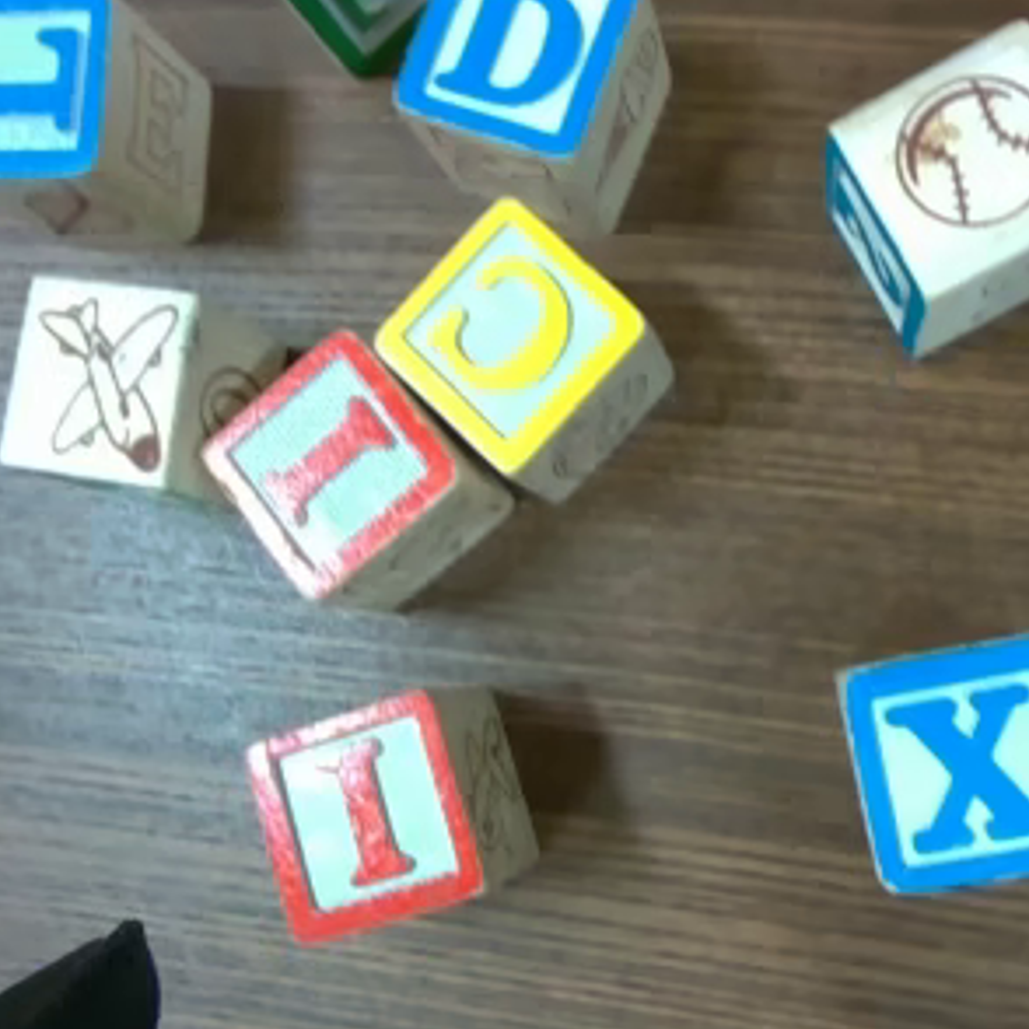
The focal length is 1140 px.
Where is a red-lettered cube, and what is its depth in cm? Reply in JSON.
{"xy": [390, 799], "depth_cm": 15.7}
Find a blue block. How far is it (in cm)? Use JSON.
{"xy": [15, 117], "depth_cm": 17.3}
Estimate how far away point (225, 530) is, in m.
0.20
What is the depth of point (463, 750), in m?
0.16
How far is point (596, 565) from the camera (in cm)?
18.4
